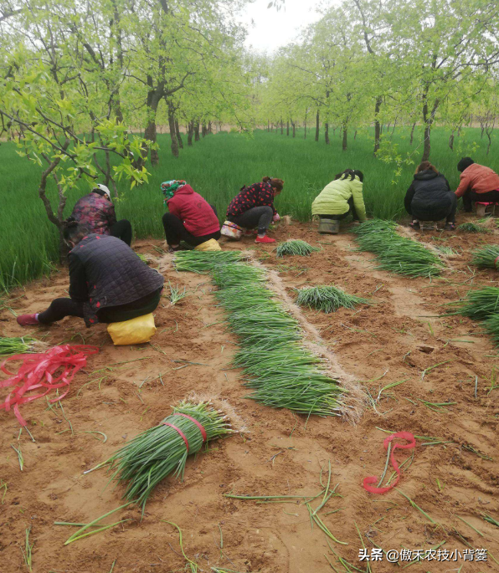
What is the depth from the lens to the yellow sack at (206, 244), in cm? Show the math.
Edges: (194, 247), (221, 247)
Real size parallel to the image plane ~ 35.1 cm
Size in pixels = 221 - 194 = 27 px
Focal length ~ 360 px
Distance = focal length * real size / size in pixels = 360 * 35.1 / 27 = 468.0 cm
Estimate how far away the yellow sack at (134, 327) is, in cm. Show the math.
Edges: (110, 337), (155, 326)
Real size parallel to the image plane ~ 34.6 cm
Size in pixels = sqrt((155 - 110)**2 + (337 - 326)**2) = 46 px
Distance = focal length * real size / size in pixels = 360 * 34.6 / 46 = 270.8 cm
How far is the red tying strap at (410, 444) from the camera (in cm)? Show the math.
Edges: (406, 431), (374, 493)
Real size parallel to the image plane ~ 32.4 cm
Size in pixels = sqrt((406 - 374)**2 + (493 - 431)**2) = 70 px
Distance = focal length * real size / size in pixels = 360 * 32.4 / 70 = 166.6 cm
